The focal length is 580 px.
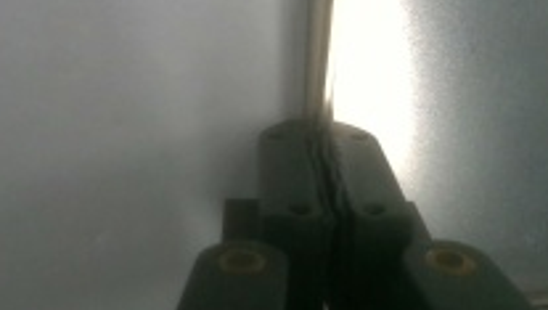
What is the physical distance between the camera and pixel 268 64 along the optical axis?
10.6 cm

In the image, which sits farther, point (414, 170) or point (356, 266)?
point (414, 170)

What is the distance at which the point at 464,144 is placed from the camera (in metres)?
0.114

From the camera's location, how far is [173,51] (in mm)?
102

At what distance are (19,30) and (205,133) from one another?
0.121 feet

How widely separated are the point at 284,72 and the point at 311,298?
0.046 metres

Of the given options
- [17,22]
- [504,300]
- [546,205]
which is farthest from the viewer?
[546,205]

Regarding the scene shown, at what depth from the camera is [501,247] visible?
0.109 meters

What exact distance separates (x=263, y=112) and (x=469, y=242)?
0.045 meters

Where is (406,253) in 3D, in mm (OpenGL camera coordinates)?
(17, -12, -73)

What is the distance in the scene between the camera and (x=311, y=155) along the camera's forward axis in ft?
0.279

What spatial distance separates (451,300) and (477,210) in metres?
0.050

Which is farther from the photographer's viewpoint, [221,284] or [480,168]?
[480,168]

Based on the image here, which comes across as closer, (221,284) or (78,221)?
(221,284)

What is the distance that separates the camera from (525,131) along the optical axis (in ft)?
0.390

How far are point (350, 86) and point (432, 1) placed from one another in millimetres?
24

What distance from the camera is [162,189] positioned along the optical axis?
111 millimetres

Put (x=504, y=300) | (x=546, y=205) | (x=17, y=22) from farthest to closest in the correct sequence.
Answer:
(x=546, y=205) > (x=17, y=22) > (x=504, y=300)

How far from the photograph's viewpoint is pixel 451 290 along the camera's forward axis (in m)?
0.066

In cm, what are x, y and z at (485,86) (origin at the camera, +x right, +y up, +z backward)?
(4.2, 1.4, -11.4)

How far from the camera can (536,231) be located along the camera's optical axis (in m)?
0.114

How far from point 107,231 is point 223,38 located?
0.143ft

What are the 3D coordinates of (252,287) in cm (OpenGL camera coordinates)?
(-0.2, -1.5, -6.6)
